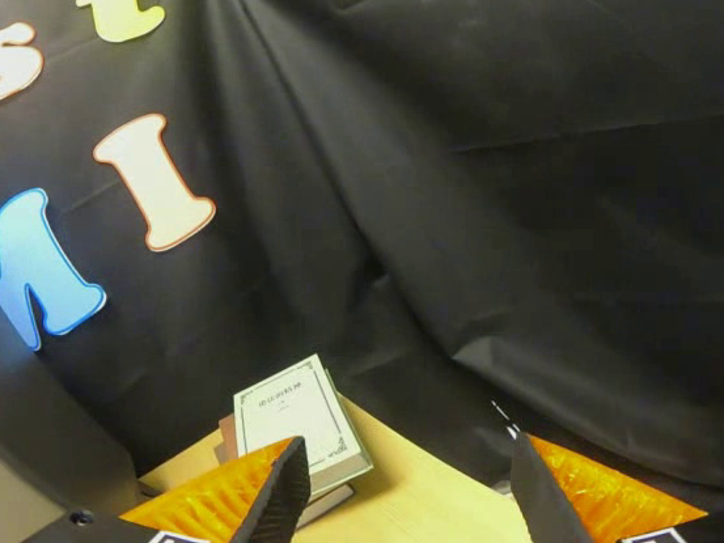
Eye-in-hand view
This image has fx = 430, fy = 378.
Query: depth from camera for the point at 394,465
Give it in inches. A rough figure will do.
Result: 19in.
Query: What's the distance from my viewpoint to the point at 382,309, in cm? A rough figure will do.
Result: The depth is 90cm.
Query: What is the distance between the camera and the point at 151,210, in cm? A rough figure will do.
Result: Roughly 76cm.
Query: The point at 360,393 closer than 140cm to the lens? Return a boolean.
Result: true
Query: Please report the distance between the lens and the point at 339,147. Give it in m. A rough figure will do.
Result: Estimated at 0.78m.
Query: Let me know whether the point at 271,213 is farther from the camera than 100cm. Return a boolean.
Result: false
